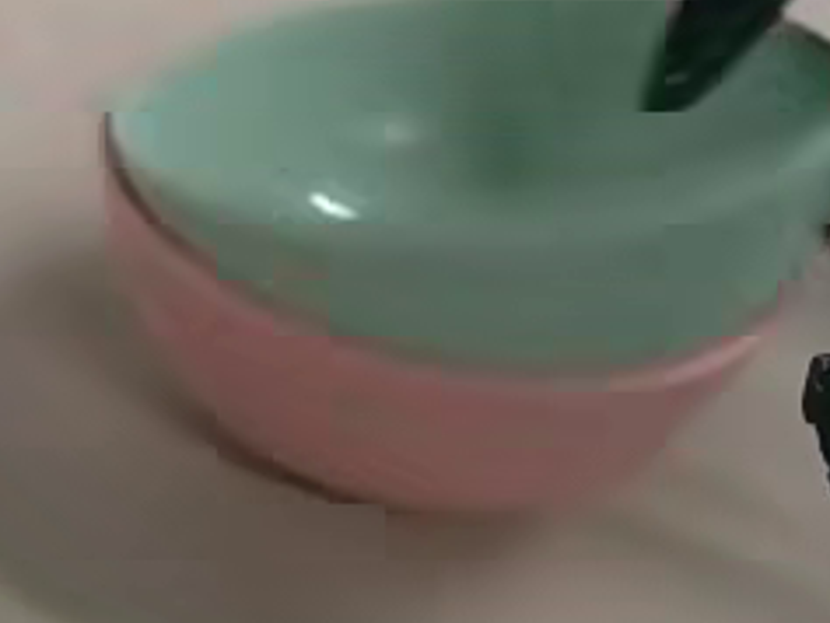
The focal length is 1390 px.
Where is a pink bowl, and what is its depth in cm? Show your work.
Position in the image: (400, 435)
Endpoints: (131, 295), (665, 439)
Size in the image = √((665 − 131)² + (439 − 295)²) = 553 px
Actual size ≈ 9.8 cm
Depth = focal length × actual size / size in the image = 1390 × 9.8 / 553 = 24.6 cm
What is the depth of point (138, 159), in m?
0.249
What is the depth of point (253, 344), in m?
0.235
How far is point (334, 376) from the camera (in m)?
0.229
